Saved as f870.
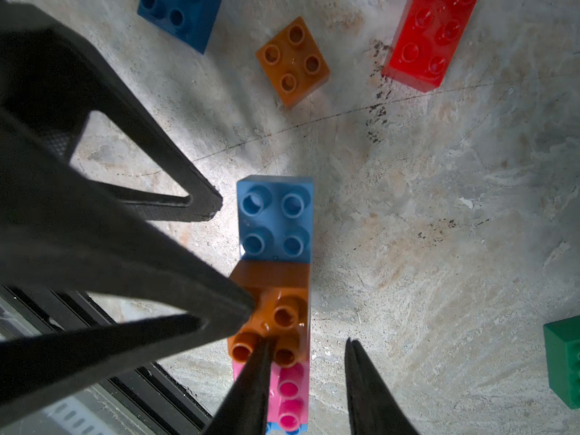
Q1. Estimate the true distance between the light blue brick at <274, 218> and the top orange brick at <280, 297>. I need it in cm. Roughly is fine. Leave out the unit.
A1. 3

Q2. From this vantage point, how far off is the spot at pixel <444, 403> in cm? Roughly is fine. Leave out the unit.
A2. 22

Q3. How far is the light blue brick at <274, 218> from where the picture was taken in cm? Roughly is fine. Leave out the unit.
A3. 10

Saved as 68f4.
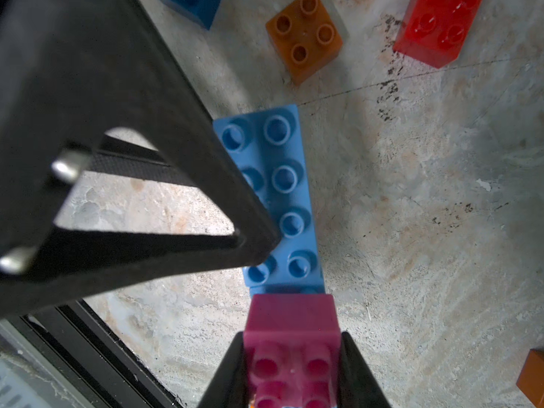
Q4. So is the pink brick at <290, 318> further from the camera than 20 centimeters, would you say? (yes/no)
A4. No.

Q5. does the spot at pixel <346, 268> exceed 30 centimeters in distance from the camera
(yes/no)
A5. No.

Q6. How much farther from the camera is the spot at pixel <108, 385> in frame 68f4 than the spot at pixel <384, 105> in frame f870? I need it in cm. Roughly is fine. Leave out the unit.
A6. 6

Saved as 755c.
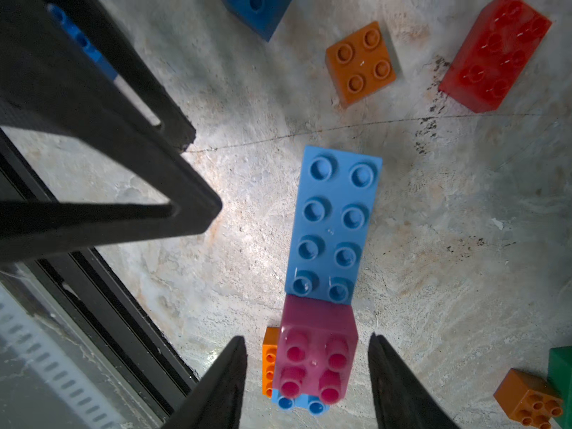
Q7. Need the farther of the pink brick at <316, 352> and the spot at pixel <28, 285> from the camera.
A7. spot at pixel <28, 285>

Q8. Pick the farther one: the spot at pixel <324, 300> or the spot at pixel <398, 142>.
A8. spot at pixel <398, 142>

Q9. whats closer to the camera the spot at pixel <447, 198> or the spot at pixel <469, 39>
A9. spot at pixel <469, 39>

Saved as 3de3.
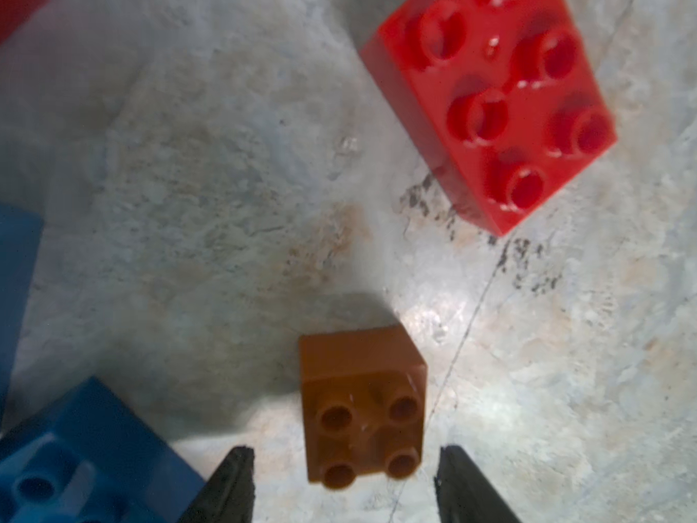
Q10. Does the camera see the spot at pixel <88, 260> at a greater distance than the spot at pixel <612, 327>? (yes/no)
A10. No.

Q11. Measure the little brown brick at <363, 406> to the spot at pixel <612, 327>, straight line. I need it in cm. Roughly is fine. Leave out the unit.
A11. 10

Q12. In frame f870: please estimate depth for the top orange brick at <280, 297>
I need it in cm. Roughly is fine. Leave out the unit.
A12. 9

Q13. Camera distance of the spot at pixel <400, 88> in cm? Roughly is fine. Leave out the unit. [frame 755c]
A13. 15

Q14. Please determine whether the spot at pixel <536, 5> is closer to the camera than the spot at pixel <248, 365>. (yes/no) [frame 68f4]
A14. No.

